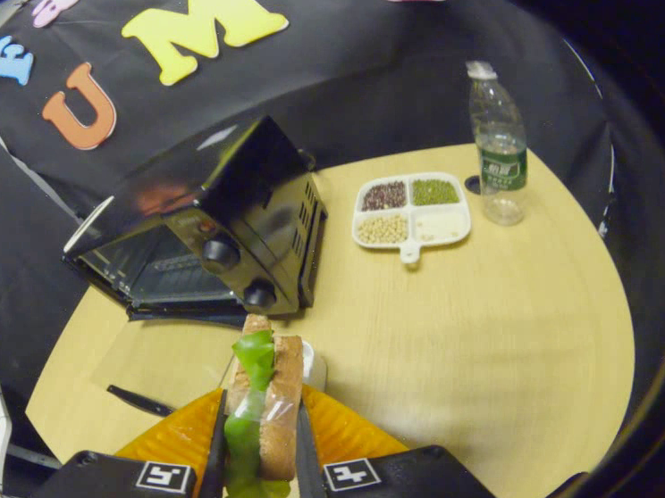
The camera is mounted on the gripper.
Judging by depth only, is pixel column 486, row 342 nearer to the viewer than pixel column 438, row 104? Yes
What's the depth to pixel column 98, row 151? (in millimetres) 656 millimeters
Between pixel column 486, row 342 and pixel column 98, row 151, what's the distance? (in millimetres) 1092 millimeters
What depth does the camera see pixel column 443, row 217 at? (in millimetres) 360 millimeters
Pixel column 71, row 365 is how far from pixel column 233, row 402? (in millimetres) 671 millimeters
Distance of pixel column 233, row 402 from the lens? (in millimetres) 100 millimeters
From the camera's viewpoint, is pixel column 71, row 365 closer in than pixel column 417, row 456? No
